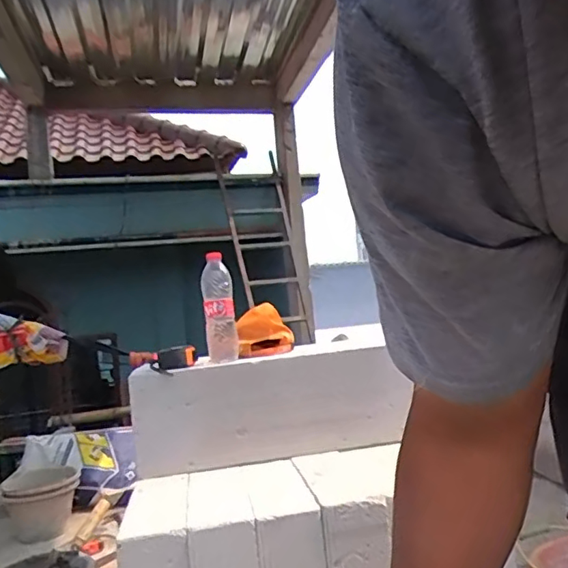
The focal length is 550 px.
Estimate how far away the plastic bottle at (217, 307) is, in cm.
113.8
